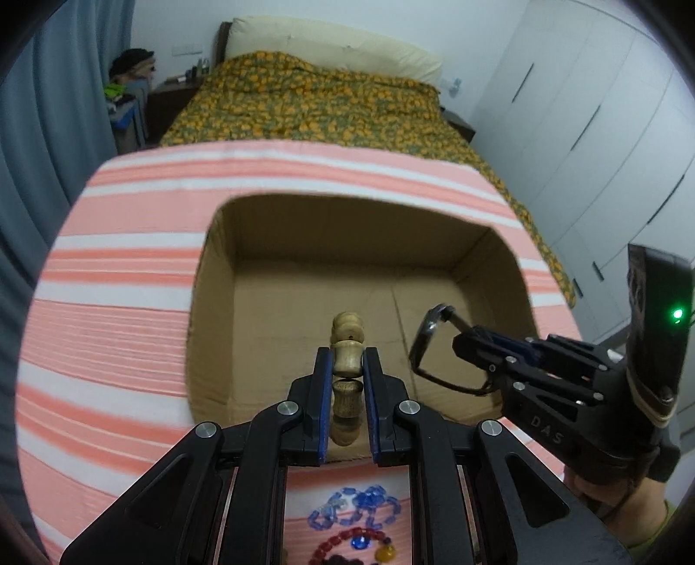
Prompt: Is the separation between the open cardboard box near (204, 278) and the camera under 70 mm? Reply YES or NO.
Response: NO

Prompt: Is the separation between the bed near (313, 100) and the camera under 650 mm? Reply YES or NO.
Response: NO

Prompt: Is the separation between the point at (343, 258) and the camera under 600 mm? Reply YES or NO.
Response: YES

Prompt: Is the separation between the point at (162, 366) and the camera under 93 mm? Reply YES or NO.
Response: NO

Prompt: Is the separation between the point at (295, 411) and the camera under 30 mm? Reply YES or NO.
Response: NO

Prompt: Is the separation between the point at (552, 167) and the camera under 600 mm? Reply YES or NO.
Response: NO

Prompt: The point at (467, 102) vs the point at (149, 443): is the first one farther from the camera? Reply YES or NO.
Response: YES

